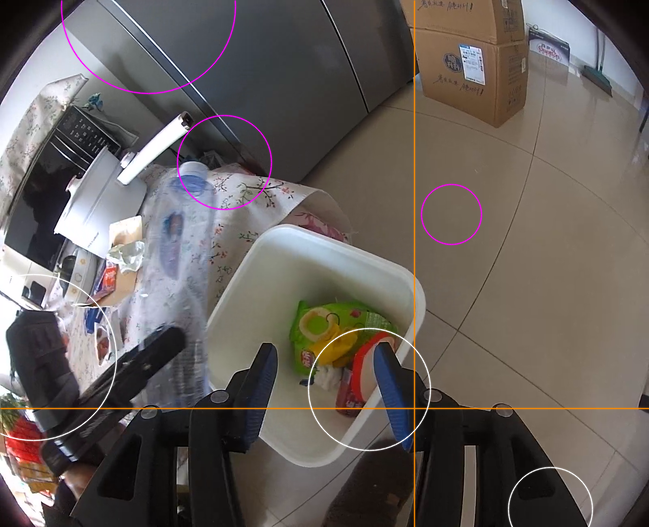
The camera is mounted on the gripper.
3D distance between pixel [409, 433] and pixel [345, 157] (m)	0.75
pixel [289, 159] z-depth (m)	0.57
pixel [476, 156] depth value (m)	0.53
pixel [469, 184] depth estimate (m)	0.52
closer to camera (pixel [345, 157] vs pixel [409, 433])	pixel [409, 433]
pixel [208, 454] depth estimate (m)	0.05
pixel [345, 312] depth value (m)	0.41
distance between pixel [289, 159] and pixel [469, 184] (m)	0.46
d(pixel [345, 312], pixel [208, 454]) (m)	0.37
